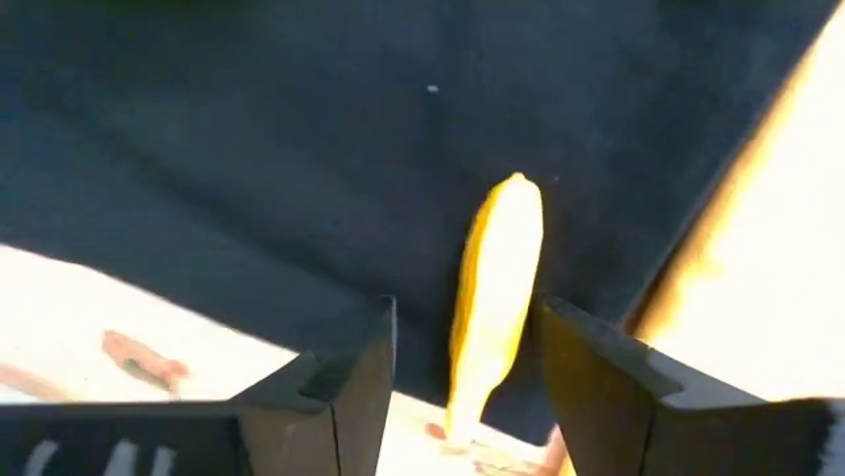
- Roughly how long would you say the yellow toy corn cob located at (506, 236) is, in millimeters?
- 73 mm.
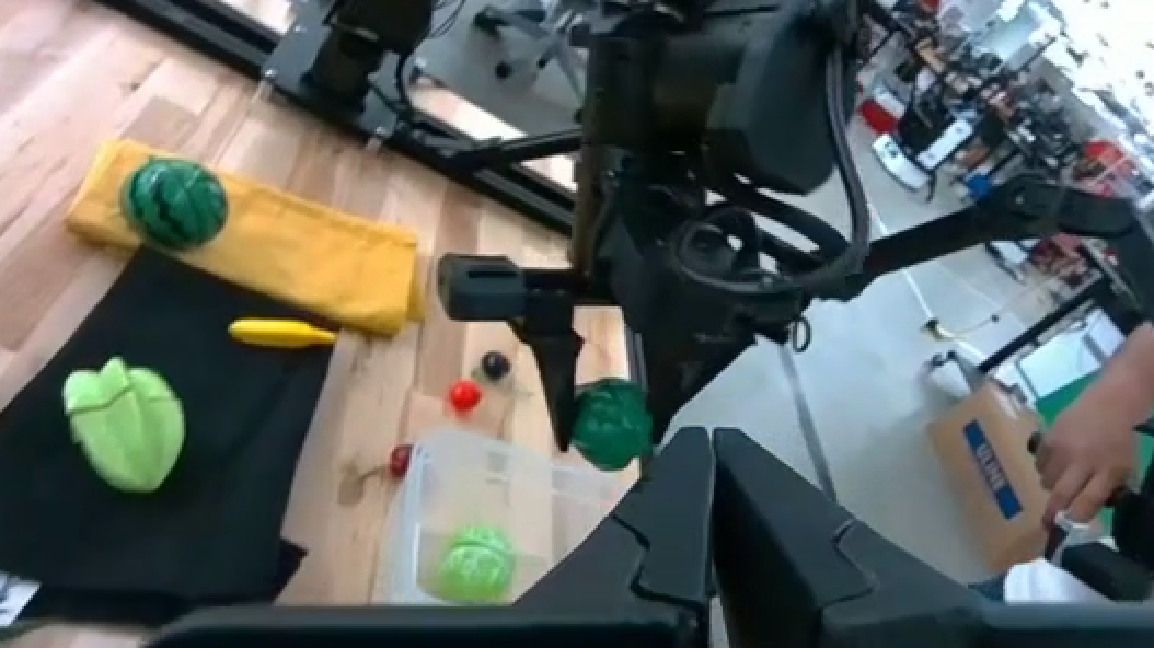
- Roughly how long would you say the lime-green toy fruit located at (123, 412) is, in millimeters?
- 71 mm.
